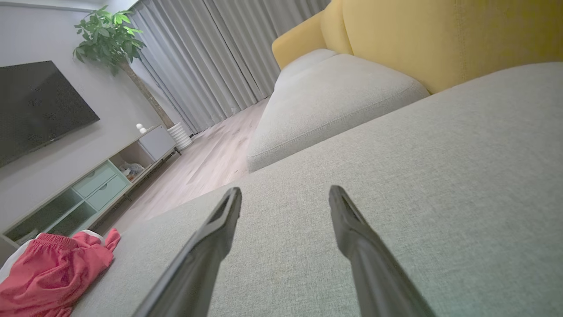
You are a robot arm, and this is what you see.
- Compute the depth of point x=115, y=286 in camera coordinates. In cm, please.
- 33.5 cm
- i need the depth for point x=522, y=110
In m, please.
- 0.234 m
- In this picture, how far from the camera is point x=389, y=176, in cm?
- 24.3 cm
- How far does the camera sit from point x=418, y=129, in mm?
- 297 mm
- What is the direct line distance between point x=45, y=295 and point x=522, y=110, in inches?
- 27.6 in
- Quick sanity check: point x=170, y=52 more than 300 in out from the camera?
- no
